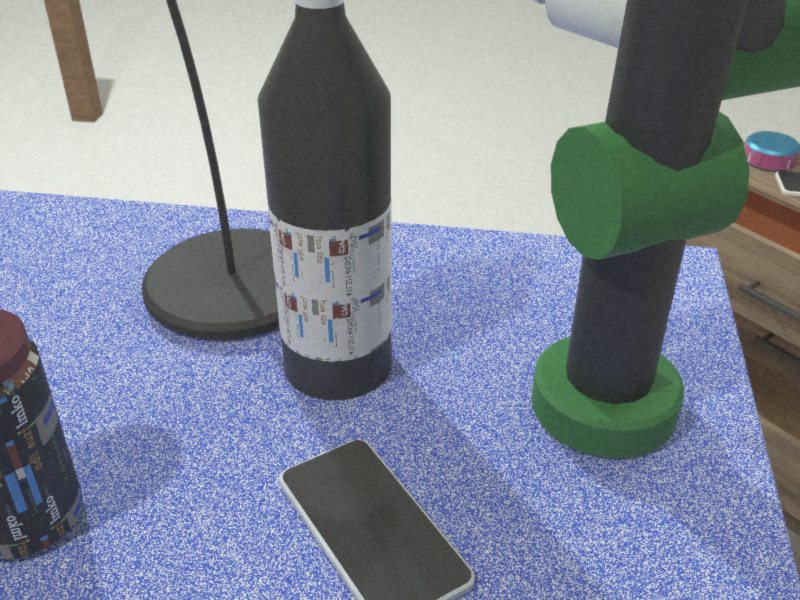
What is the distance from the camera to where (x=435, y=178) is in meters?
2.93

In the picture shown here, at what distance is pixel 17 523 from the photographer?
0.55 m

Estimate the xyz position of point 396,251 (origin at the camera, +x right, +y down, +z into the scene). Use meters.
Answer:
(-0.003, -0.047, 0.861)

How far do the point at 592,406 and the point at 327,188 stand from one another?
9.60 inches

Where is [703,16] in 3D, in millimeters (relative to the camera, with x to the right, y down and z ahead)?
(160, -149, 466)

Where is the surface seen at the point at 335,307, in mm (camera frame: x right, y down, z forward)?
(-46, 5, 636)

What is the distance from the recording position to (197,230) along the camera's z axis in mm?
891

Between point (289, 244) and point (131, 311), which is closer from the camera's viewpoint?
point (289, 244)

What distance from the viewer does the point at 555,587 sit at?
55.2 centimetres

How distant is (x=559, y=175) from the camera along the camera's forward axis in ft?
1.89

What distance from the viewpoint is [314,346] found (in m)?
0.66

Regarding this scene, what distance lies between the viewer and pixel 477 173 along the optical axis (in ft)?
9.71

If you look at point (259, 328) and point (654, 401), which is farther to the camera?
point (259, 328)

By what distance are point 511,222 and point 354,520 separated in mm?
2190

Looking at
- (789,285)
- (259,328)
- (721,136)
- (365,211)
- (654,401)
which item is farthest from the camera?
(789,285)

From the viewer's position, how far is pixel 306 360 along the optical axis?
0.67 meters

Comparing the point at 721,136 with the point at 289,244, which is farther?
the point at 289,244

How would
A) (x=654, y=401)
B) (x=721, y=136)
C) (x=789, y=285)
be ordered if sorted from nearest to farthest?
(x=721, y=136), (x=654, y=401), (x=789, y=285)

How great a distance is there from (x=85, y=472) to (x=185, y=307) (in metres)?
0.18

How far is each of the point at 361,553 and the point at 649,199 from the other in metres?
0.28

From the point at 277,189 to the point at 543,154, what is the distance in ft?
8.47

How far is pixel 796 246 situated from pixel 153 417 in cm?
115.1

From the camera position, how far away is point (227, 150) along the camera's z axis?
3092 mm
